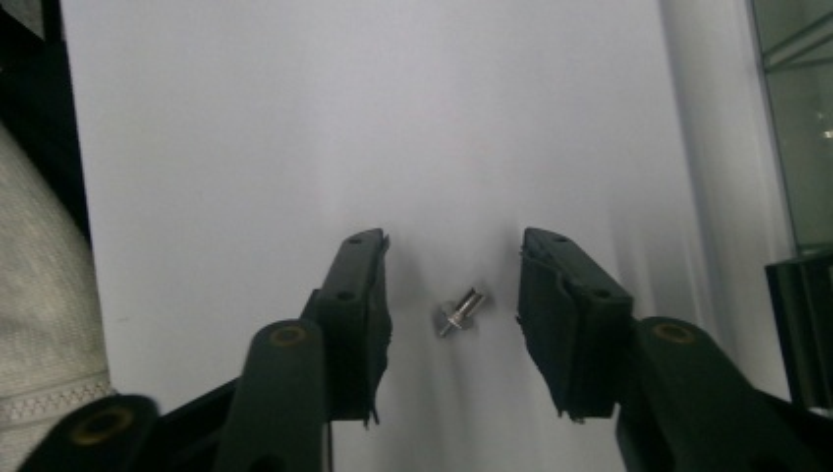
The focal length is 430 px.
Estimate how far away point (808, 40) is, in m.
0.094
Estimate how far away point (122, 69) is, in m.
0.115
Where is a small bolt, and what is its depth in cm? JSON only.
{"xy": [462, 311], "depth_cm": 10.3}
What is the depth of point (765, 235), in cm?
10.8
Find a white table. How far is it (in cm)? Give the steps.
Pixel: (295, 118)
Edges: (93, 236), (786, 236)
Span in the image = 786 - 93 = 693 px
True span ≈ 18.2 cm
Depth = focal length * true span / span in the image = 430 * 18.2 / 693 = 11.3 cm
